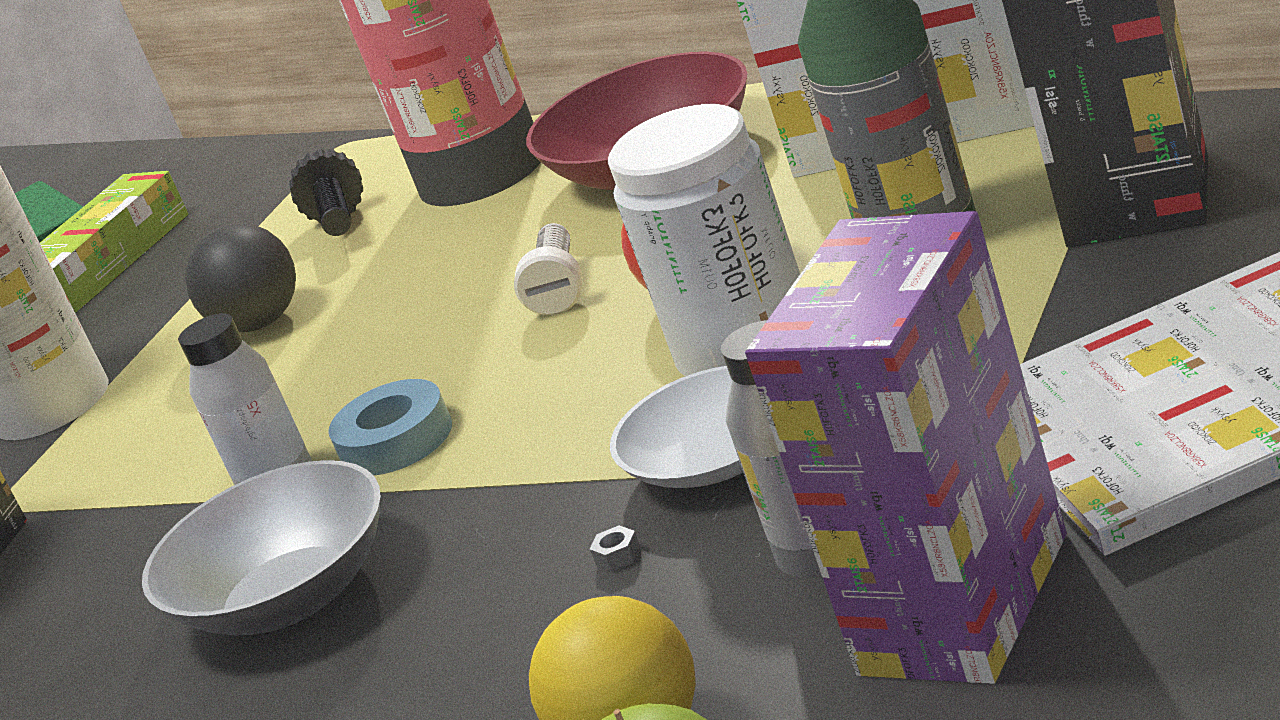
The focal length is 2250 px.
| the bowl at [266, 549] camera distance | 113.3 centimeters |
| the box at [911, 445] camera range | 82.4 centimeters |
| distance from the bowl at [266, 549] to point [916, 657] | 38.8 centimeters |
| camera proximity the ball at [241, 275] vs point [1055, 452] | Point [1055, 452] |
